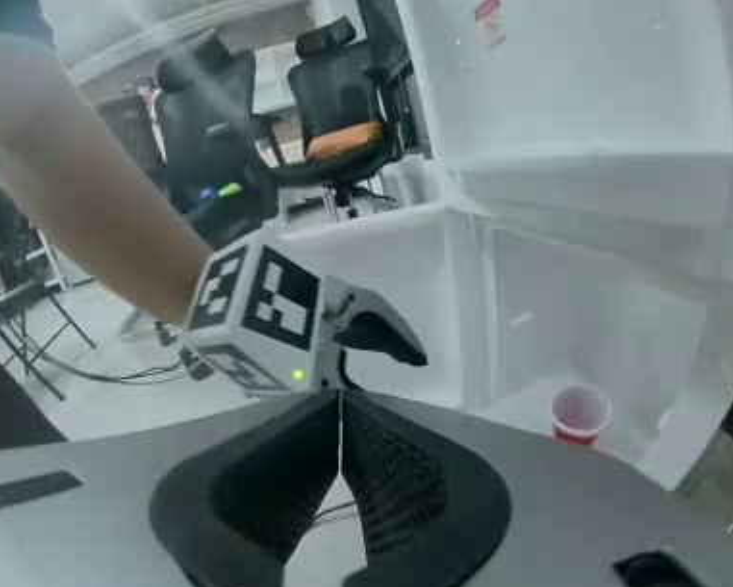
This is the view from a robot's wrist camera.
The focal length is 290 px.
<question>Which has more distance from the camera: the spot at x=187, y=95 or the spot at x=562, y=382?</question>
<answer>The spot at x=187, y=95.</answer>
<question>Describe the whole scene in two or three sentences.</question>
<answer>A dark gripper with its jaws pointing forward is in the foreground, and a person's bare arm reaches in from the left beside a second device covered in black and white square markers. On the right is a white, open, box-like structure with a cup inside it. Black office chairs stand on a pale floor in the background.</answer>
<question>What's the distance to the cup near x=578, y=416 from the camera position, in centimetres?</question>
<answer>Around 31.1 cm.</answer>
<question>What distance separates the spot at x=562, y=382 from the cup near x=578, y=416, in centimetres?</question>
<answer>Around 11.2 cm.</answer>
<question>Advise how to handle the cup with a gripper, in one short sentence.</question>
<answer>Grip the cup gently by its side or rim so that its thin wall isn't crushed.</answer>
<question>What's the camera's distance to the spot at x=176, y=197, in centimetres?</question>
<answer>Around 102.0 cm.</answer>
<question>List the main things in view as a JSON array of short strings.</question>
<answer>["gripper jaws", "person's arm", "device with black and white markers", "red and white cup", "white box-like structure", "black office chairs", "orange cushion-like item", "cables"]</answer>
